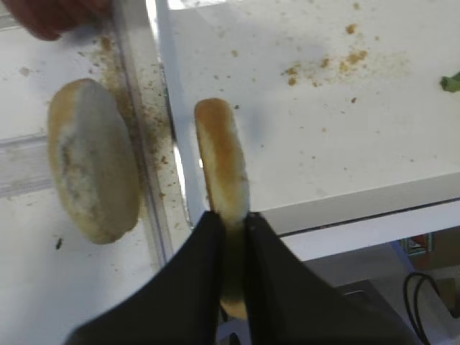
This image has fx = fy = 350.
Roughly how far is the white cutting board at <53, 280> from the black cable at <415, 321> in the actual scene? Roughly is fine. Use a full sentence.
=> The distance separating the white cutting board at <53, 280> and the black cable at <415, 321> is roughly 44 cm.
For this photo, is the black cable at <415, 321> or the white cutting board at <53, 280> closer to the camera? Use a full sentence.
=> The black cable at <415, 321> and the white cutting board at <53, 280> differ in depth, and the closer of them is the white cutting board.
